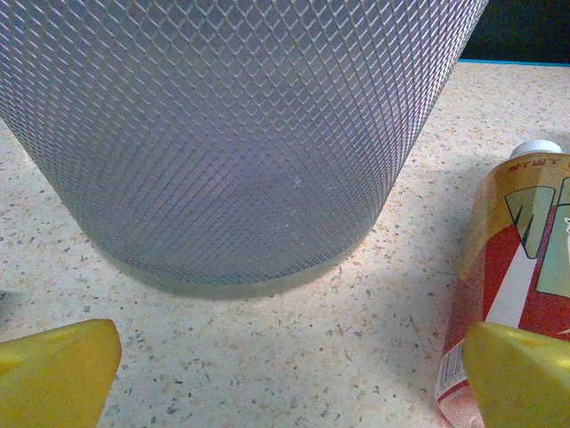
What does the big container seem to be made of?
Metal mesh

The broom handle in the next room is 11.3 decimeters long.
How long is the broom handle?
The broom handle is 11.3 decimeters long.

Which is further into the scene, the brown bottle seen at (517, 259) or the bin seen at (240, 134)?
The brown bottle

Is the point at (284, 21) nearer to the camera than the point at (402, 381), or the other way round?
The point at (284, 21)

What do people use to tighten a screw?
A screwdriver

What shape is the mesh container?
It is a round container that narrows toward its base.

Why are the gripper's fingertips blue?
They aren't blue; the gripper's fingertips are yellow.

